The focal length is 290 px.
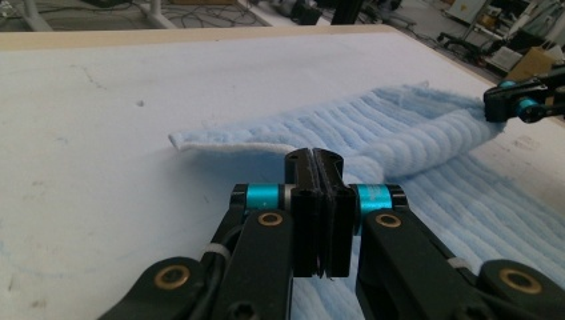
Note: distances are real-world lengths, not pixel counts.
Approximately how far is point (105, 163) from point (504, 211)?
11.90 inches

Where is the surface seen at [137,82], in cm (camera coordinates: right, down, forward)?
(-12.0, -6.5, 23.8)

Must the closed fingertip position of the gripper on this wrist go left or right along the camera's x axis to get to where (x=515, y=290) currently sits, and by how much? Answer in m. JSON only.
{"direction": "right", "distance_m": 0.033}

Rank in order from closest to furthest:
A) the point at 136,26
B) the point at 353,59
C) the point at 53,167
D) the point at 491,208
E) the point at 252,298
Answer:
the point at 252,298 < the point at 53,167 < the point at 491,208 < the point at 353,59 < the point at 136,26

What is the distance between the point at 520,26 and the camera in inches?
120.75

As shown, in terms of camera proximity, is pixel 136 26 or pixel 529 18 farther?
pixel 529 18

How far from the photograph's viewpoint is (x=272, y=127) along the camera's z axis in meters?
0.236

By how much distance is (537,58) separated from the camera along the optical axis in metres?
2.379

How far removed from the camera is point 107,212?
150mm

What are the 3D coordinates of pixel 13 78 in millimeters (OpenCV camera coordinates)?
(-191, -58, 204)

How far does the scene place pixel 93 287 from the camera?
0.410ft

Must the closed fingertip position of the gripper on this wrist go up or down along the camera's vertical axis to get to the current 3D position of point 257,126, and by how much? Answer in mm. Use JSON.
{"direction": "up", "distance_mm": 35}

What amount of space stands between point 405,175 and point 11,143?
0.866 feet

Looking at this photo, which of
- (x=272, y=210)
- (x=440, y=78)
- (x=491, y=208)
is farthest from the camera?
(x=440, y=78)

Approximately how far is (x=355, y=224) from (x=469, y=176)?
0.234 m

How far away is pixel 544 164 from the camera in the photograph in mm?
322

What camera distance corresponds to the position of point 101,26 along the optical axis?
1582 millimetres

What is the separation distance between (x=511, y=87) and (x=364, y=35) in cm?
30.5

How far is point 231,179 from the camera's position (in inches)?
7.47

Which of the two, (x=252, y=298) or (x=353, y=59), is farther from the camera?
(x=353, y=59)

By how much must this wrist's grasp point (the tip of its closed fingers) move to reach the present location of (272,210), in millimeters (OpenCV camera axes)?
(-12, 6, -38)

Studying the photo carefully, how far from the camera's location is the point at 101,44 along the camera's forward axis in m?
0.266

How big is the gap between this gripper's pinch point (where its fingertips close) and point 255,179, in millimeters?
86

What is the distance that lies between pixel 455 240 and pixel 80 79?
30.1 cm

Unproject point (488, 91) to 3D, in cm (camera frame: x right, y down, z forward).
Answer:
(17.5, -5.9, 24.5)

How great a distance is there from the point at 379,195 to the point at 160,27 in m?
1.956
